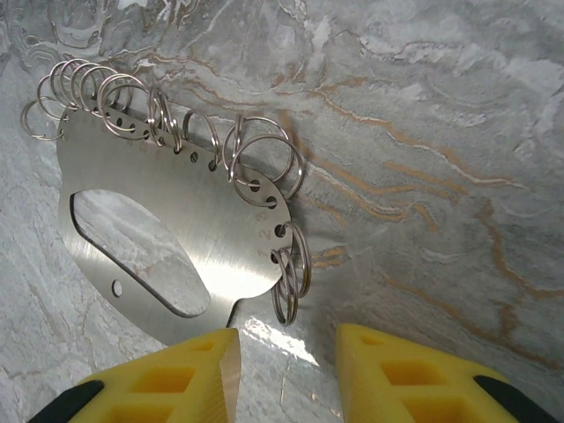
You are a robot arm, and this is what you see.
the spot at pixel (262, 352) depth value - 0.115 metres.
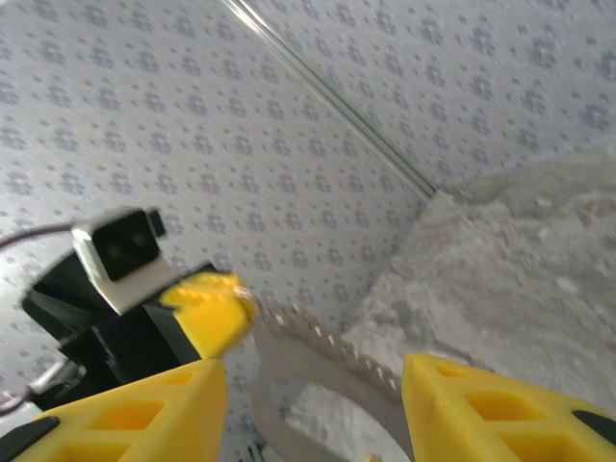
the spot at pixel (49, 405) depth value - 0.319 metres.
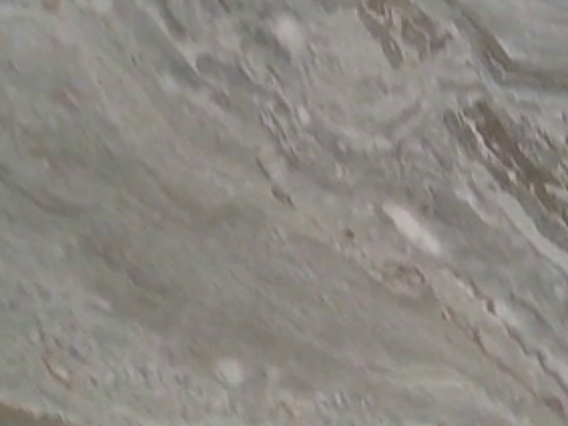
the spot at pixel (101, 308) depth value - 0.282 metres.
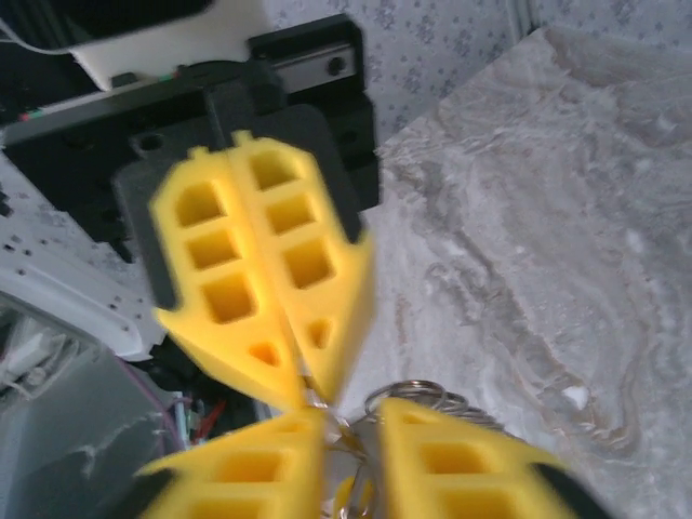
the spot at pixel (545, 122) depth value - 0.600 metres.
